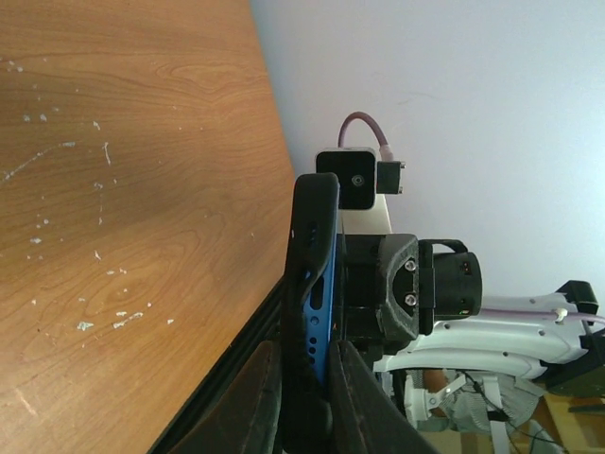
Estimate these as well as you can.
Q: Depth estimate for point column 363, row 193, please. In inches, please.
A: Looks like 10.1 inches.
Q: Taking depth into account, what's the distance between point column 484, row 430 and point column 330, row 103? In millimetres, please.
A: Roughly 747 millimetres in a straight line.
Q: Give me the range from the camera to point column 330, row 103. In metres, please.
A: Roughly 0.699 metres from the viewpoint.
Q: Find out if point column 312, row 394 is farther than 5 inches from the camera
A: No
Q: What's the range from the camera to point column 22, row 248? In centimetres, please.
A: It's 24.2 centimetres away.
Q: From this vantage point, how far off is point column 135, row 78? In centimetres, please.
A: It's 36.2 centimetres away.
